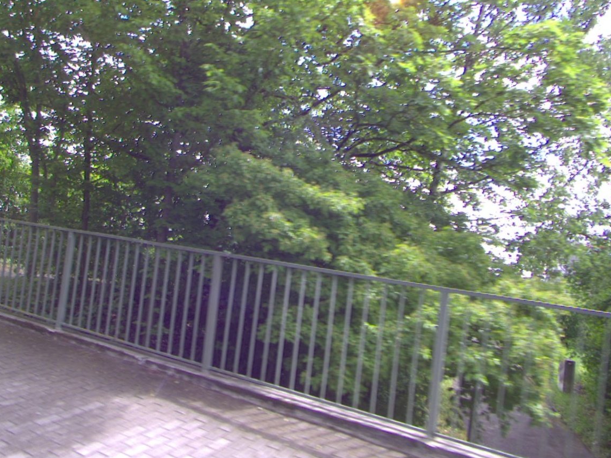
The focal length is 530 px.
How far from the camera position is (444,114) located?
6034 mm

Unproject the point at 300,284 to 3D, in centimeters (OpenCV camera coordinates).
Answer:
(-6, 52, 520)

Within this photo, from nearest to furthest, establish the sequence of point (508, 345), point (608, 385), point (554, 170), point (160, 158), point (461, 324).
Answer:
point (461, 324)
point (508, 345)
point (160, 158)
point (554, 170)
point (608, 385)

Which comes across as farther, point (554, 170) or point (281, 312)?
point (554, 170)

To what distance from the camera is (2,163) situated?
12709 mm

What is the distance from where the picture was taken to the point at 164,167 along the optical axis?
267 inches

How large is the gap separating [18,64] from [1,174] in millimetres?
8334

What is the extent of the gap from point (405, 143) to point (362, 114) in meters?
1.81

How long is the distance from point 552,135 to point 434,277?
12.3 ft

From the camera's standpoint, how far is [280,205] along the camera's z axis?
524 cm

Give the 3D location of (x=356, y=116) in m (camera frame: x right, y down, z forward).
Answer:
(0.76, -1.68, 8.29)

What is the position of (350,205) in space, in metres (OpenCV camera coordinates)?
(0.42, -0.22, 5.07)

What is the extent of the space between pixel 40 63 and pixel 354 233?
450 cm

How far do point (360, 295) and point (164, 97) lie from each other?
318 cm

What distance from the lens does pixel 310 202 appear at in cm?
513

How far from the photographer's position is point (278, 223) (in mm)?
4948

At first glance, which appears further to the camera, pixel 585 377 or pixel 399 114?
pixel 585 377

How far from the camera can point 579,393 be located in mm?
18841

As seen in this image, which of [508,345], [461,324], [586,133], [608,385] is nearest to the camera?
[461,324]

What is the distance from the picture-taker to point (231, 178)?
16.2 ft

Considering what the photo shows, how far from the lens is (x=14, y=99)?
770 centimetres

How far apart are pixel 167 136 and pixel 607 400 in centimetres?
1644

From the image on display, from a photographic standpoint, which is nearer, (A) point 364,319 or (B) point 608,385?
(A) point 364,319
